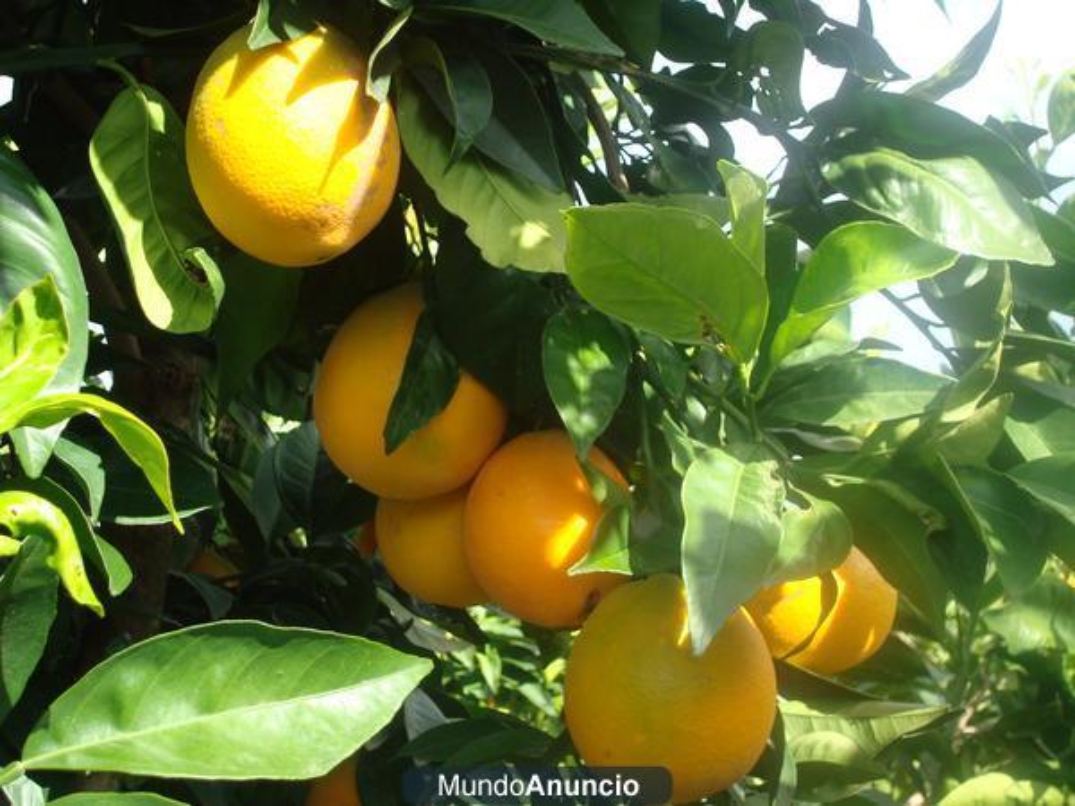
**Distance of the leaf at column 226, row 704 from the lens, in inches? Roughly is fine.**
22 in.

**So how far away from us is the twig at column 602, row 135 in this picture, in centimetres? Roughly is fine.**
It's roughly 77 cm from the lens.

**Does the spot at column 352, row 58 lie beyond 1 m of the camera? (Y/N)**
N

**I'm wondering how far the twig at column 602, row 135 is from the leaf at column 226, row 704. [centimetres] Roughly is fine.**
Straight line: 31 cm.

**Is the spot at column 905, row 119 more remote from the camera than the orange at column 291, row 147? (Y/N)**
Y

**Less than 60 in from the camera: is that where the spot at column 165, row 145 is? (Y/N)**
Y

